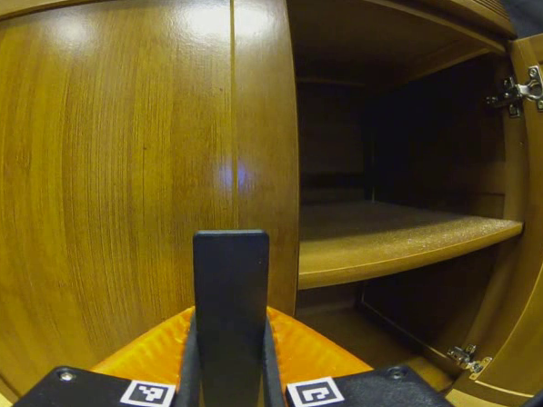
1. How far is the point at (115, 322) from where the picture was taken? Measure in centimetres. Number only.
13.7
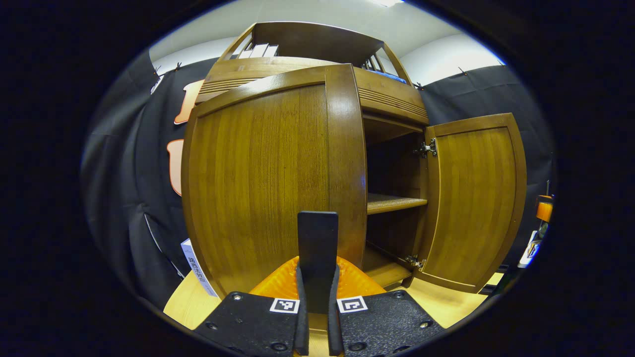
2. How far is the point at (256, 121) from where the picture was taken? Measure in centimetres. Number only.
16.9
